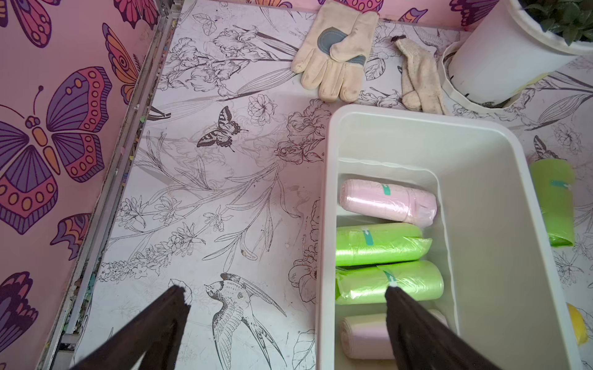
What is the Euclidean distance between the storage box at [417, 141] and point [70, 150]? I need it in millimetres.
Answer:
493
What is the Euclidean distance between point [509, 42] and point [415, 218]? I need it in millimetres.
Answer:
282
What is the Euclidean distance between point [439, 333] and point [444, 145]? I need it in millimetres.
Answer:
255
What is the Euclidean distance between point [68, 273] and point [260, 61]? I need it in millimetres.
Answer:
474
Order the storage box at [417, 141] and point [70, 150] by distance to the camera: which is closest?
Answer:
storage box at [417, 141]
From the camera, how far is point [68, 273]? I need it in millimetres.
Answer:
327
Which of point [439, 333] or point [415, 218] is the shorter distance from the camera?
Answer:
point [439, 333]
